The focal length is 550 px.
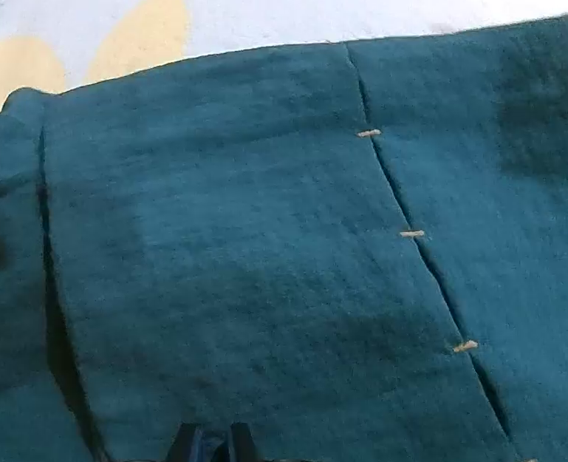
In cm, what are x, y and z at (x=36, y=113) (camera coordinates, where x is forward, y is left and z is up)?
(18.7, 9.0, 4.6)

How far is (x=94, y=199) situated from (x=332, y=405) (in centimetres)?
9.6

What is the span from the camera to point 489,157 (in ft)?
0.627

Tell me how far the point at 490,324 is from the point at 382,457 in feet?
0.168

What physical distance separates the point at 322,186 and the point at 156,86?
0.072 m

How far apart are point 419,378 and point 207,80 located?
124 mm

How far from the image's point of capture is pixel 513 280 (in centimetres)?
16.4

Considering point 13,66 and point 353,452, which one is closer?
point 353,452

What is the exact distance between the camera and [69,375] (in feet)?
0.484

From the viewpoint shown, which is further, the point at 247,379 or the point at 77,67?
the point at 77,67

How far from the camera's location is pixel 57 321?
15.3 centimetres

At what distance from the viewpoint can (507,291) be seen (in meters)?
0.162

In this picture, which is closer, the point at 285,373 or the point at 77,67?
the point at 285,373

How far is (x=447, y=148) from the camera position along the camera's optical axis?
0.625 ft

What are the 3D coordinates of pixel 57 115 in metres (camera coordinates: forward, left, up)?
(0.186, 0.080, 0.044)

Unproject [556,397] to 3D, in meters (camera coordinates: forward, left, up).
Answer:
(0.147, -0.084, -0.047)

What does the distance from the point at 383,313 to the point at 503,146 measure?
0.289 ft

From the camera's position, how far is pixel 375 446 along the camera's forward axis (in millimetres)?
139

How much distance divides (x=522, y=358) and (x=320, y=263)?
2.67 inches

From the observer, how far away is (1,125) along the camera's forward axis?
0.597 feet

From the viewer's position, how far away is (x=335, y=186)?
0.177 m
